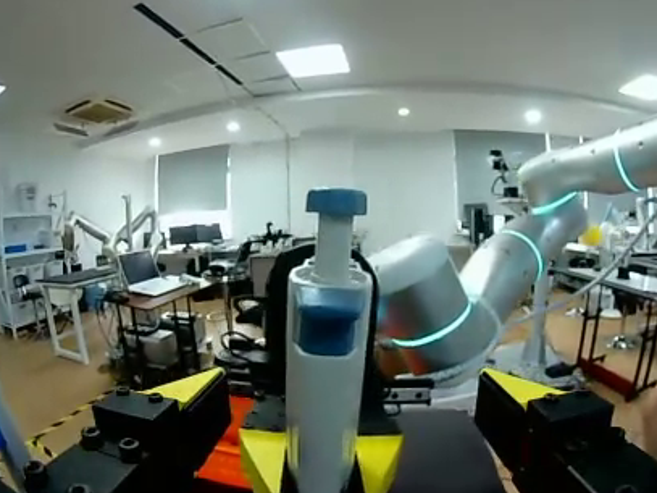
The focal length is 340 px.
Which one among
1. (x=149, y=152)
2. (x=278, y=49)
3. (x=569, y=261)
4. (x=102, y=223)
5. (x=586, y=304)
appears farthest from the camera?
(x=149, y=152)

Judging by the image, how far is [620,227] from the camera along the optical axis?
3334 millimetres

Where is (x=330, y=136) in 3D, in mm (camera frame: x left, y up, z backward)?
(-13, 1714, -5170)

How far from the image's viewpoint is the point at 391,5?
6.320ft

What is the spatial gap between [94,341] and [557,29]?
515.8 cm

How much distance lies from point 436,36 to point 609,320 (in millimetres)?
3482

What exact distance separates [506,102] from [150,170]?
6241mm

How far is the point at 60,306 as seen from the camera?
325.2 cm

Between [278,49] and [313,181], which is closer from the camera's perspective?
[278,49]

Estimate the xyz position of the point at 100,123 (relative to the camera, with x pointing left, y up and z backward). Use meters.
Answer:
(3.098, 1.643, -3.664)

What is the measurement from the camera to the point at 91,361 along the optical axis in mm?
2463

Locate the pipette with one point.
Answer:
[325,364]

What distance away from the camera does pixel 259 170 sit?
549.7 cm

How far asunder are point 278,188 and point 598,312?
4.72 metres

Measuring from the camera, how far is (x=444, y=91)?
335.0cm

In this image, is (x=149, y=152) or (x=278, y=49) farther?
(x=149, y=152)

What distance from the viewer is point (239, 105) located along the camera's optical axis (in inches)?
147.32

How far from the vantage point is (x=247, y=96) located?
3.69 m
